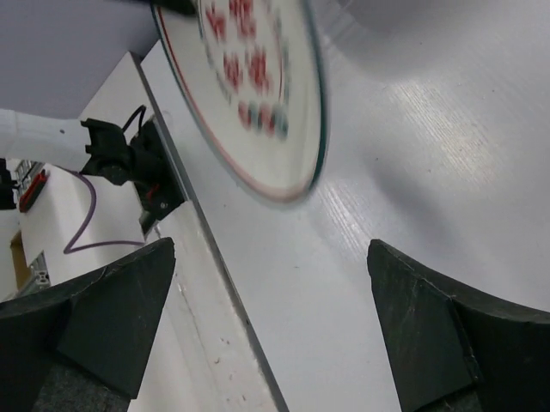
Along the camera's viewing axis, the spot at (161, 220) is 0.61 m out.
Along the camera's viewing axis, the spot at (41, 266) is 0.86 m out.
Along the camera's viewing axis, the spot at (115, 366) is 0.10 m out.
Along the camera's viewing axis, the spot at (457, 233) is 0.36 m out.
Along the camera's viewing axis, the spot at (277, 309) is 0.47 m out.
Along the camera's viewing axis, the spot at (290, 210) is 0.48 m out.
